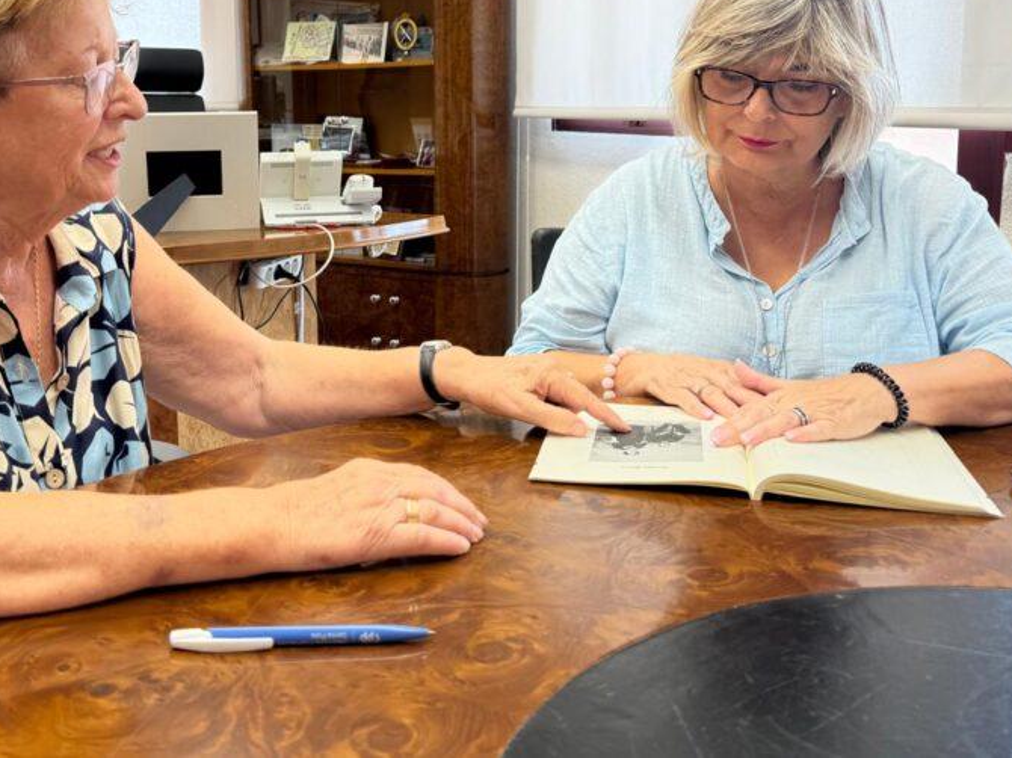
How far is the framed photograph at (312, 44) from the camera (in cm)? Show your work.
Edges: (283, 41), (335, 41)
Actual size across the view ~ 19.9 cm
Size in the image = 335 - 283 = 52 px
Focal length ~ 1160 px
Distance = focal length * actual size / size in the image = 1160 * 19.9 / 52 = 443.9 cm
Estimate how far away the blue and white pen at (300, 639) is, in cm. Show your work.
Edges: (167, 642), (431, 635)
Actual size across the view ~ 17.0 cm
Size in the image = sqrt((431 - 167)**2 + (642 - 635)**2) = 264 px
Distance = focal length * actual size / size in the image = 1160 * 17.0 / 264 = 74.7 cm
